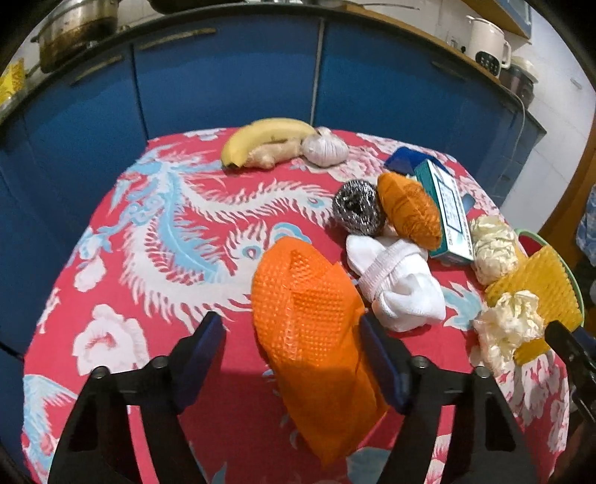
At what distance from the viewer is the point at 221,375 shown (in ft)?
0.371

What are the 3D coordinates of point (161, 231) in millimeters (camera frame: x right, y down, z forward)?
(-116, -21, 180)

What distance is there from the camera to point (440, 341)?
12.9 cm

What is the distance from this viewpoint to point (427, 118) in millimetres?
483

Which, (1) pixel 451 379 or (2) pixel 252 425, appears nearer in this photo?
(1) pixel 451 379

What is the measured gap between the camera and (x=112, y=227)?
0.181 metres

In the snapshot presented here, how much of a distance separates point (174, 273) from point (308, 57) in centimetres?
47.3

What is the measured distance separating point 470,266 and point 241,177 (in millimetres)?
254

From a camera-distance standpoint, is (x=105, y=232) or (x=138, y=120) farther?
(x=138, y=120)

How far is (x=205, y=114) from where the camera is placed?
39.6 cm

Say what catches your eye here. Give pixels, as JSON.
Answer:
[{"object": "orange foam net", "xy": [312, 328]}]

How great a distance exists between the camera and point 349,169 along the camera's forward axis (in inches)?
9.97

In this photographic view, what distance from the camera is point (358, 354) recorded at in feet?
0.333

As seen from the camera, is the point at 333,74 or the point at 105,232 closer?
the point at 105,232

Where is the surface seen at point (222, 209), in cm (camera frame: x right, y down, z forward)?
(-6.4, -4.1, 20.0)

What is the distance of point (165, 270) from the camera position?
155 mm

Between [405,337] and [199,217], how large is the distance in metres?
0.190

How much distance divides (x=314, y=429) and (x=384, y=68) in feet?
2.024
